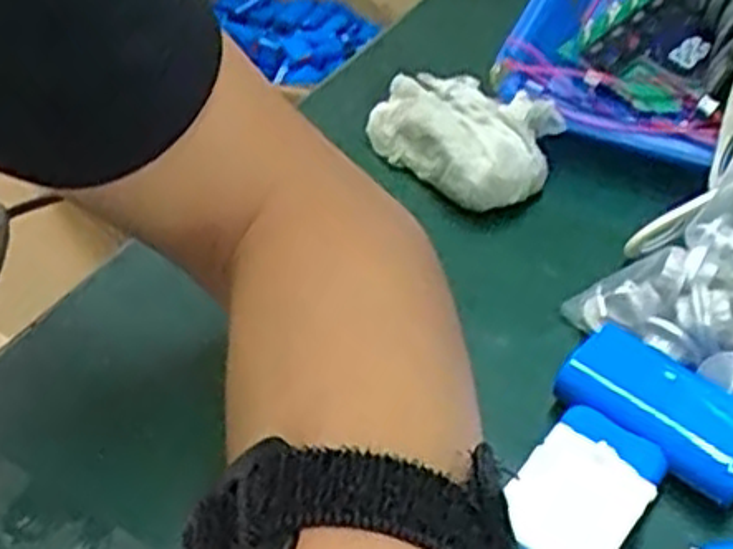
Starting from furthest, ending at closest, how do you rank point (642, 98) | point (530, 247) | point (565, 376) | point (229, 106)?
1. point (642, 98)
2. point (530, 247)
3. point (565, 376)
4. point (229, 106)

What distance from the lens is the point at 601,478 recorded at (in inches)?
11.46

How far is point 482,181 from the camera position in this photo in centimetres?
38.9

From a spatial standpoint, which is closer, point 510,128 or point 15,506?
point 15,506

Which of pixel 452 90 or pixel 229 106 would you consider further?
pixel 452 90

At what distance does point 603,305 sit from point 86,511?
0.186 meters

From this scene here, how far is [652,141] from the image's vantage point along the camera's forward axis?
42.4cm

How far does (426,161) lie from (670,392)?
0.481ft

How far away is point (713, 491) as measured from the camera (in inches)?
11.80

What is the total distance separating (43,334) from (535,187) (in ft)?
0.645

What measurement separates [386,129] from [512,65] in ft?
0.212

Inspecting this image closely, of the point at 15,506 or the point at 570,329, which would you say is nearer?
the point at 15,506

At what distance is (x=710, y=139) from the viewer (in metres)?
0.403

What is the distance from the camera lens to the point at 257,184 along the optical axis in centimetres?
26.4

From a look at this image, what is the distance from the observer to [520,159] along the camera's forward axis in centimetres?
39.5

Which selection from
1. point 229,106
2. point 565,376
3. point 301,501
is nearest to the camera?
point 301,501

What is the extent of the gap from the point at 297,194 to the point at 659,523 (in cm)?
14.8

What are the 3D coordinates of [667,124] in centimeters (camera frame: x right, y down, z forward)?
(13.2, -6.6, 42.7)

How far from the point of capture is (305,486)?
0.178 meters

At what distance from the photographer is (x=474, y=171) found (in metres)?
0.392

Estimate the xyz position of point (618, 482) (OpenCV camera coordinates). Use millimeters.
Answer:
(75, 62, 292)

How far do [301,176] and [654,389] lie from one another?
142mm

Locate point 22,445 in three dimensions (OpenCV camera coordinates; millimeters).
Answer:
(-107, 53, 313)
